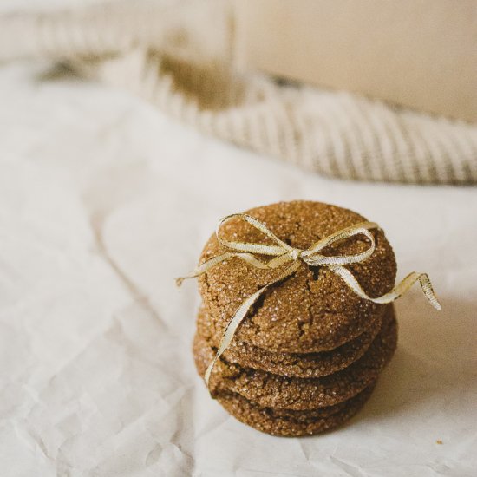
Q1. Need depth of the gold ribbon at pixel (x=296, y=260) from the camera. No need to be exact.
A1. 30 cm

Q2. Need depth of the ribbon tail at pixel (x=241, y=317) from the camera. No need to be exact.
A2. 29 cm

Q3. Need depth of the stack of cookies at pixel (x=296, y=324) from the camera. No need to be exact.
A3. 28 cm

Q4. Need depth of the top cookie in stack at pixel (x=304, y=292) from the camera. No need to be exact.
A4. 29 cm

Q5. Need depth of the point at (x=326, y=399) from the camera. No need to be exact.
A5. 30 cm

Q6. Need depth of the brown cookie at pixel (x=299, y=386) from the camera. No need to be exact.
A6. 30 cm

